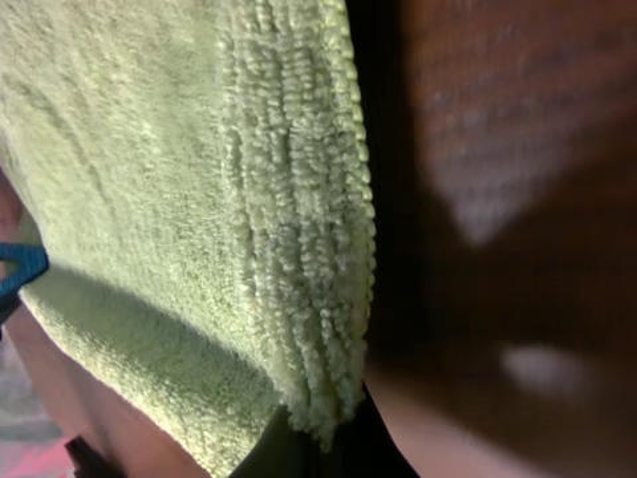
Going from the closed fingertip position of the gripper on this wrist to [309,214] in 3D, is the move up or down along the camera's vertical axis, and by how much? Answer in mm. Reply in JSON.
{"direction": "up", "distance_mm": 39}

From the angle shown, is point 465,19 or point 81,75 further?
point 81,75

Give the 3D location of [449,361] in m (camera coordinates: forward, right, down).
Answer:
(0.087, 0.027, 0.025)

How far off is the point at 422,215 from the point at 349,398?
0.114 feet

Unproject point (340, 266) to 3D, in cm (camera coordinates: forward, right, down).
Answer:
(8.0, 0.4, 0.5)

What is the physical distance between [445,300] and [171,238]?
0.094 m

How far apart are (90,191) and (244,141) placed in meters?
0.124

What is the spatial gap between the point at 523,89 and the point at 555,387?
0.163 feet

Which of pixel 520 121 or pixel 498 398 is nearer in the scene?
pixel 520 121

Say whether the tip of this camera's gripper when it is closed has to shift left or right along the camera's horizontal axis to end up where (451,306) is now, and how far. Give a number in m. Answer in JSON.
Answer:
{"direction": "right", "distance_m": 0.024}

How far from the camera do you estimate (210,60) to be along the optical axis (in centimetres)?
9.9

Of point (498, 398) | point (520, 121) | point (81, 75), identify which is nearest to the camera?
point (520, 121)

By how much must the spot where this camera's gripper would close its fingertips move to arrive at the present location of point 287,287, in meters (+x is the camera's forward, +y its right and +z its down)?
(-0.012, -0.007, -0.025)

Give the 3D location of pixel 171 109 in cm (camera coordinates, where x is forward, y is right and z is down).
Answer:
(11.8, -4.0, -3.5)

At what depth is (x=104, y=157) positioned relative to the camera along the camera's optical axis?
0.160 metres

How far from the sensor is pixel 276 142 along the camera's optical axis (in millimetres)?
82

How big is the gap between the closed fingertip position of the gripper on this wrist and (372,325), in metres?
0.019

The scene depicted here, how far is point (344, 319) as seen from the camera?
3.16 inches

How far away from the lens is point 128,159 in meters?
0.147

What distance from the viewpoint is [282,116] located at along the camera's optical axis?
3.17 inches

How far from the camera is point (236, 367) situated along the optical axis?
135 millimetres

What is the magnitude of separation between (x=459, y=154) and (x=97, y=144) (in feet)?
0.463

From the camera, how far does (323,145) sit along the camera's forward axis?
7.8cm

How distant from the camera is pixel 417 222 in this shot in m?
0.080

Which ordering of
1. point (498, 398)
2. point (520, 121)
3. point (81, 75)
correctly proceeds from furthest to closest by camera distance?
point (81, 75) > point (498, 398) > point (520, 121)

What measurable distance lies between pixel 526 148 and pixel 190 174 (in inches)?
3.56
